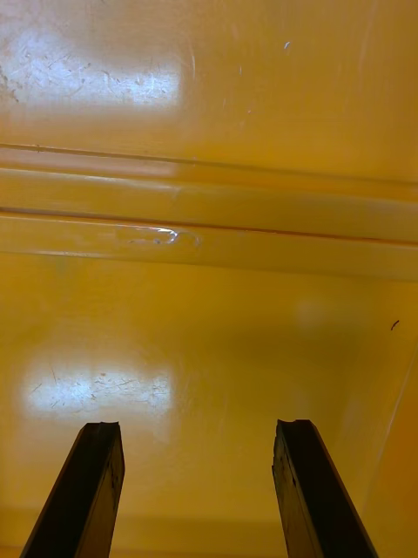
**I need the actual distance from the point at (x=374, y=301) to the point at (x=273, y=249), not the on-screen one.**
11.1 centimetres

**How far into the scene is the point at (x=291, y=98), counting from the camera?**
17.1 centimetres

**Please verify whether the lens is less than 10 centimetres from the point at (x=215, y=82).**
No

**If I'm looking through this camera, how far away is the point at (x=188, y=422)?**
23.4 centimetres

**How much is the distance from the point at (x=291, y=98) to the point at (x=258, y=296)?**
10.7 centimetres

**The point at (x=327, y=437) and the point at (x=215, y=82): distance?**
23.6 centimetres

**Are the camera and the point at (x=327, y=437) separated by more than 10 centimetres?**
Yes

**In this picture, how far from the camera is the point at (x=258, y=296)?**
20.5 centimetres

